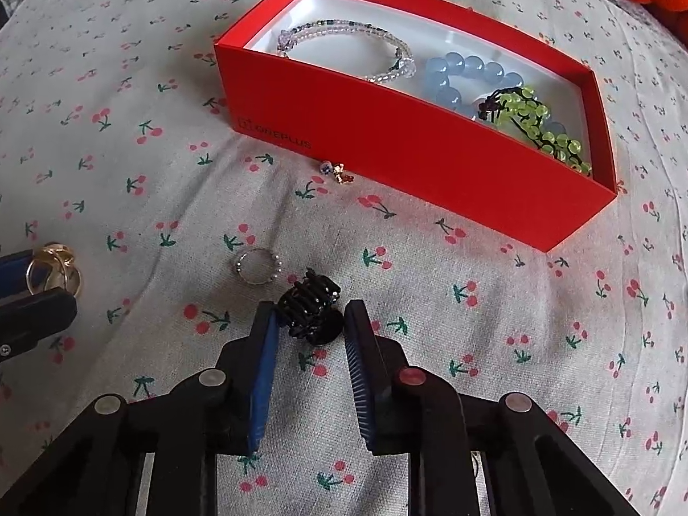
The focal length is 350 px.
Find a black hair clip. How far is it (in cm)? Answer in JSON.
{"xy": [306, 308], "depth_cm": 11.4}
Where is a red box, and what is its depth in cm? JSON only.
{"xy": [432, 154], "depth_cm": 13.1}
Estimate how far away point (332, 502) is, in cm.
9.3
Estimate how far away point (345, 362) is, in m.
0.120
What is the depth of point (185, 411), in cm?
6.5
